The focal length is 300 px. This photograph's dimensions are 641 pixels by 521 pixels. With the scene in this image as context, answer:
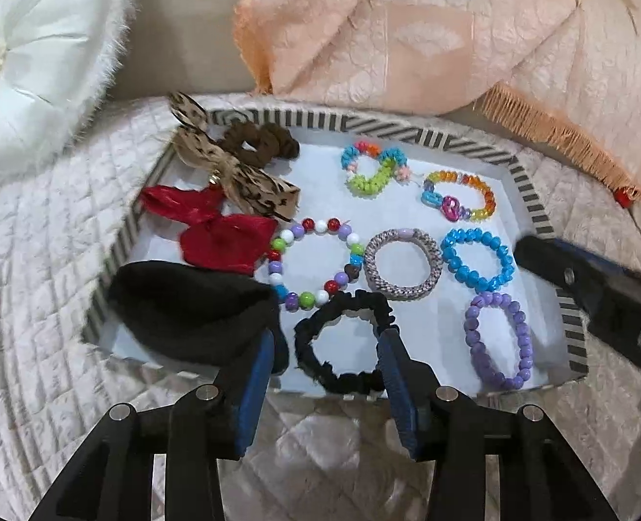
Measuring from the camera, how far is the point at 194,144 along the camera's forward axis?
21.7cm

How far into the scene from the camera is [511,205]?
256 mm

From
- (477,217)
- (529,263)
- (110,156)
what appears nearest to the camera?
(529,263)

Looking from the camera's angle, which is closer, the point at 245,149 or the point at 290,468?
the point at 290,468

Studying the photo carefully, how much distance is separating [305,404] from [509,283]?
18.1 cm

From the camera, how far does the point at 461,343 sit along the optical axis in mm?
182

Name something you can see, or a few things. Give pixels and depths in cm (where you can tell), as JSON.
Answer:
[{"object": "purple bead bracelet", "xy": [498, 337]}, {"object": "blue bead bracelet", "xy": [474, 259]}, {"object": "peach blanket", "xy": [426, 29], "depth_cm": 24.5}, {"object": "striped-rim tray", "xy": [535, 210], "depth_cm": 22.2}, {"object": "grey-lilac woven band", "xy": [402, 264]}, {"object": "black scrunchie", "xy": [342, 337], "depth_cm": 18.0}]

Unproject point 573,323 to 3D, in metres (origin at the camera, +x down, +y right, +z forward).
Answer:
(0.045, 0.188, 0.162)

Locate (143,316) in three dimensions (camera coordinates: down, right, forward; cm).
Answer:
(2.9, -9.3, 13.8)

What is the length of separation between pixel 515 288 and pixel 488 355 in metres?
0.070

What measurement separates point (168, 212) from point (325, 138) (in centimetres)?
15.7

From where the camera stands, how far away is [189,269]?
0.494 ft

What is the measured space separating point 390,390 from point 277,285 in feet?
0.368

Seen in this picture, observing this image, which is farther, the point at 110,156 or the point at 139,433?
the point at 110,156

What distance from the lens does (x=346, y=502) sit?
127 millimetres

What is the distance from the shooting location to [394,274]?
206mm

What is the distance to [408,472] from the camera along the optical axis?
5.41 inches

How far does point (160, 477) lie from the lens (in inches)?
4.83
